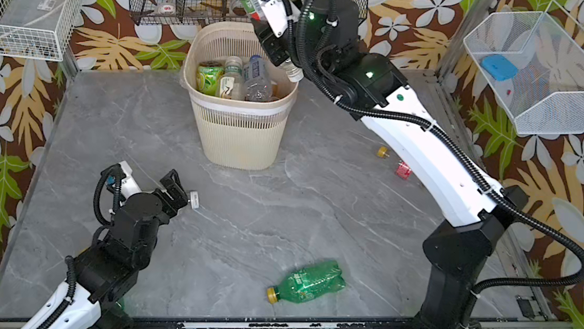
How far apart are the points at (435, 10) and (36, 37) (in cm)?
101.8
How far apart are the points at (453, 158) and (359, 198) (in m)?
0.513
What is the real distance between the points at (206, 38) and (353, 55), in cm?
45.9
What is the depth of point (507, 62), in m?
0.878
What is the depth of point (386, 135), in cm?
50.7
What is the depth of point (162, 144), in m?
1.062
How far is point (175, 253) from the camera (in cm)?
87.9
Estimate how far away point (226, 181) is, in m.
0.990
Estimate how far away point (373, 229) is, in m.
0.911
